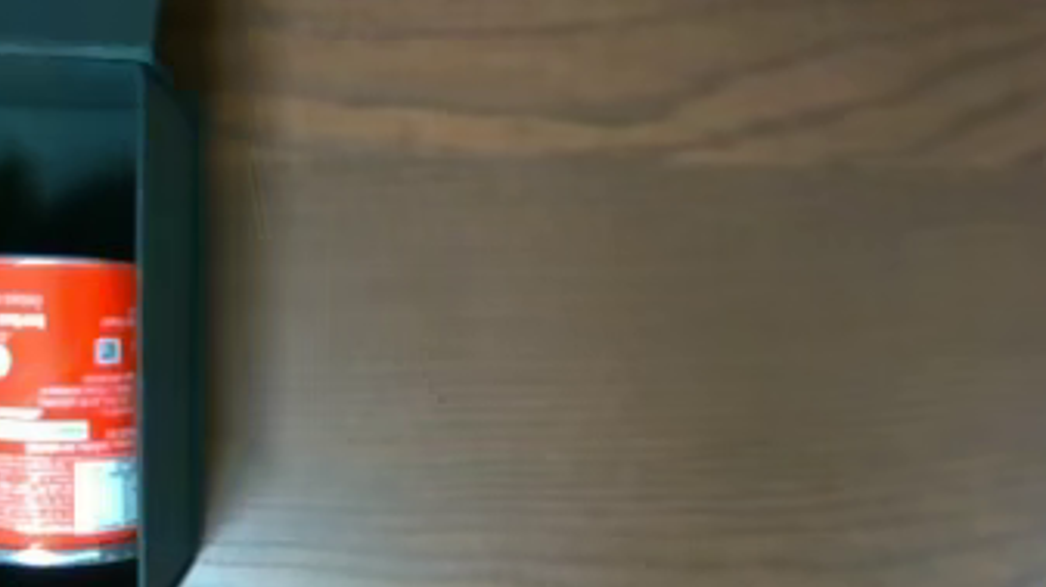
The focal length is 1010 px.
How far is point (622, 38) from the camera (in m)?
0.390
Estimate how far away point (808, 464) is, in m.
0.414
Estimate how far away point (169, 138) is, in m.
0.345
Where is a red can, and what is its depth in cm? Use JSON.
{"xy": [51, 327], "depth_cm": 33.0}
